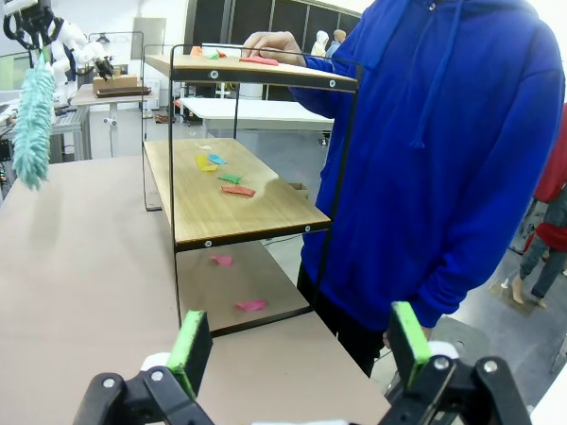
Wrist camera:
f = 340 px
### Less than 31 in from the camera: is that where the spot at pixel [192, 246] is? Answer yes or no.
Yes.

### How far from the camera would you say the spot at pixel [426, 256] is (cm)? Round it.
About 48 cm.

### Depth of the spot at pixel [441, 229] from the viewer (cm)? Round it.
About 46 cm.

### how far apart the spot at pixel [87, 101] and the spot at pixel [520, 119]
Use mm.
About 2252 mm.

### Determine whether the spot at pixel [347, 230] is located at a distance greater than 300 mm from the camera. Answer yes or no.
Yes.

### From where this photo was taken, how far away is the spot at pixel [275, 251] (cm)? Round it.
About 228 cm.

